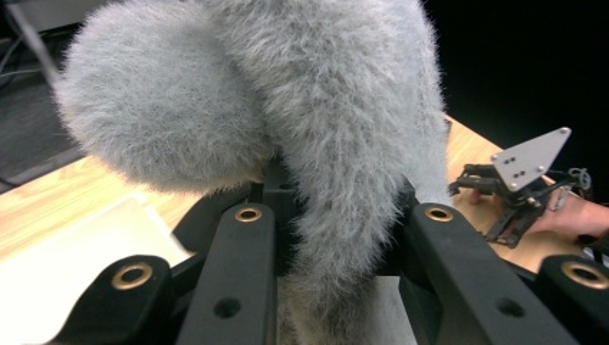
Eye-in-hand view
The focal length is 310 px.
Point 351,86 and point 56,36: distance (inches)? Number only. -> 81.4
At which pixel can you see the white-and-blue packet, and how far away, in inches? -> no white-and-blue packet visible
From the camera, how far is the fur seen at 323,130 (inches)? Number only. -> 3.1
